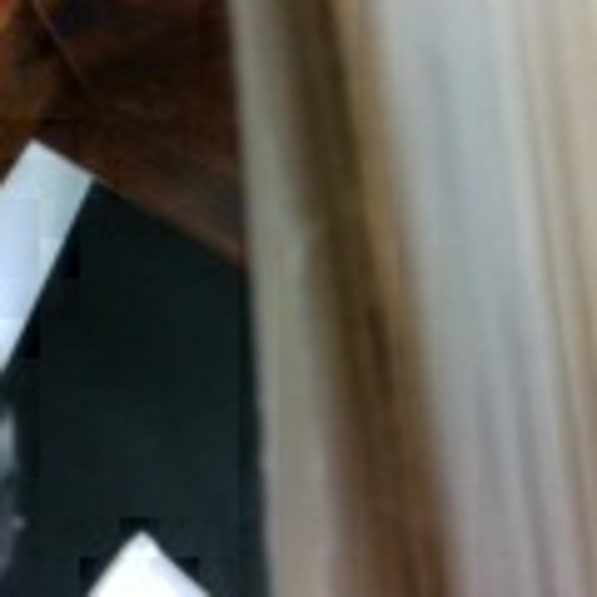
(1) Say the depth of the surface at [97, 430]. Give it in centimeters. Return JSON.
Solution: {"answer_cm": 54.5}
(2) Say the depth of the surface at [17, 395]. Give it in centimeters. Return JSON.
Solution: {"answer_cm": 53.6}
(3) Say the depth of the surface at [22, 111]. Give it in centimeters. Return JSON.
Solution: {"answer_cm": 30.6}
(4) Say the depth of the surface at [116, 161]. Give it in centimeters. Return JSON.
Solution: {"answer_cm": 33.2}
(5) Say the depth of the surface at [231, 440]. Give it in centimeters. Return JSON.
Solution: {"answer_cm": 55.0}
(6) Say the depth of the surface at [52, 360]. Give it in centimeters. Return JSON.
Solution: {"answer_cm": 52.9}
